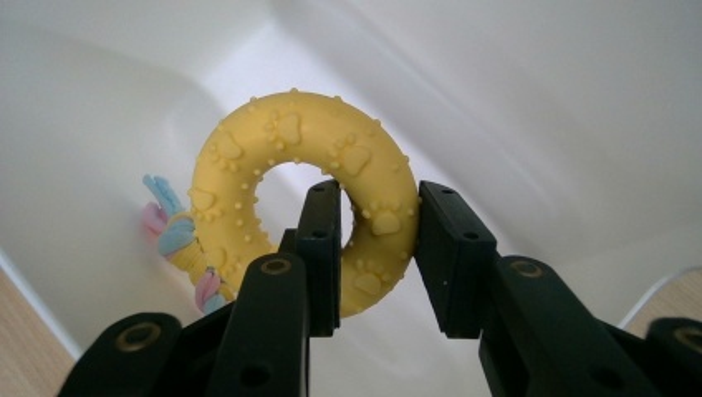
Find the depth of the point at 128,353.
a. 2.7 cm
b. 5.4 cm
b. 5.4 cm
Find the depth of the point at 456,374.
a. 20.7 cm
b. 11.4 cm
a. 20.7 cm
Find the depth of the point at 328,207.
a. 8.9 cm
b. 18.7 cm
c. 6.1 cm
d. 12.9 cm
a. 8.9 cm
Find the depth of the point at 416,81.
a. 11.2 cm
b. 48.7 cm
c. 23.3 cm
c. 23.3 cm
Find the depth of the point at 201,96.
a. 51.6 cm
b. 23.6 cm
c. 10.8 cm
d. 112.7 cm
b. 23.6 cm
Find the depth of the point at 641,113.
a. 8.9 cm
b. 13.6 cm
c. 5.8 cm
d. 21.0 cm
d. 21.0 cm
